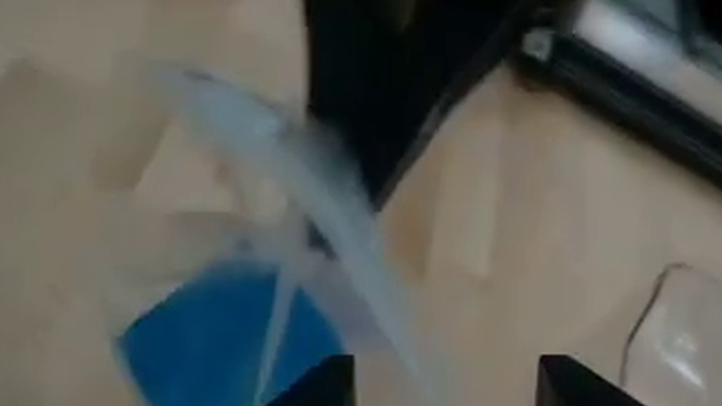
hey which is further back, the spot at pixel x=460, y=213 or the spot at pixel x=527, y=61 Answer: the spot at pixel x=527, y=61
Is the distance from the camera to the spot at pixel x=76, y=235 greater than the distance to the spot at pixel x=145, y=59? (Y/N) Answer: N
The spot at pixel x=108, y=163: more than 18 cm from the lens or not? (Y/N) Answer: Y
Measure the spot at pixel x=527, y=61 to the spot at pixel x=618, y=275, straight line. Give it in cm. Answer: 19.5 cm
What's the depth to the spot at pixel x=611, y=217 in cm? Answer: 56.7 cm
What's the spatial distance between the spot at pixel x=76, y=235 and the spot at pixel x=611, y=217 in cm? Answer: 39.7 cm
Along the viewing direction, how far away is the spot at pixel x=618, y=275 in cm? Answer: 53.1 cm
